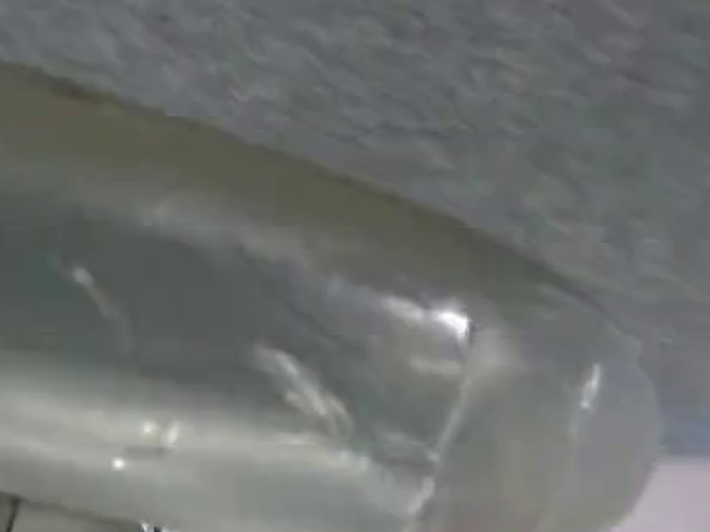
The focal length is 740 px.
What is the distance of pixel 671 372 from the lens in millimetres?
1055

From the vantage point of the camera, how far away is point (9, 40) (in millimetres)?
784

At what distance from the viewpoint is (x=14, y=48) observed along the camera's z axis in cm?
78.9

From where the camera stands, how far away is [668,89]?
2.842 ft

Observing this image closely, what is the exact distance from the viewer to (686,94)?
2.856 ft

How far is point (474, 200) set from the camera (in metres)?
0.920

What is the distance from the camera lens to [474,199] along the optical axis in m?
0.918
